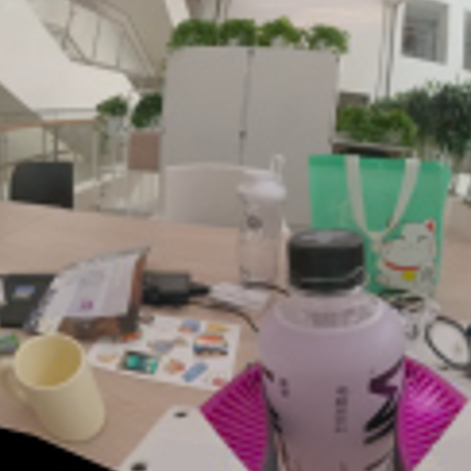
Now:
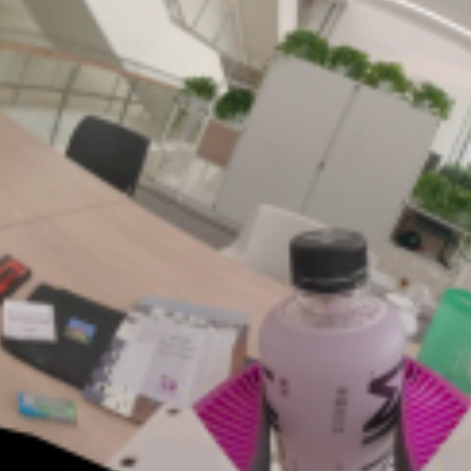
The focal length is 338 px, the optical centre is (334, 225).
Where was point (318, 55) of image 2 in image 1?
[208, 38]
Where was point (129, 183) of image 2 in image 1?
[67, 202]
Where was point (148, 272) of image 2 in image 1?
[79, 247]
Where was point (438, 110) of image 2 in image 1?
[335, 46]
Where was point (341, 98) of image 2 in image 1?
[240, 67]
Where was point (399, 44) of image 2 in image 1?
[294, 4]
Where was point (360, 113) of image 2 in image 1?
[263, 74]
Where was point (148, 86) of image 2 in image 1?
[71, 129]
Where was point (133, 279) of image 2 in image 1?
[66, 254]
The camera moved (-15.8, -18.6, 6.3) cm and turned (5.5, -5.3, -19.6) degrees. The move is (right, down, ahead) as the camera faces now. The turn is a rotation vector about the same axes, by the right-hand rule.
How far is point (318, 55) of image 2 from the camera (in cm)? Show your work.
Same point in image 1: (208, 38)
Lens distortion: too large to triangulate
Estimated depth ≈ 262.1 cm
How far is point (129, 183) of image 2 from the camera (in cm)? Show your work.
Same point in image 1: (67, 202)
Lens distortion: too large to triangulate
Estimated depth ≈ 126.9 cm
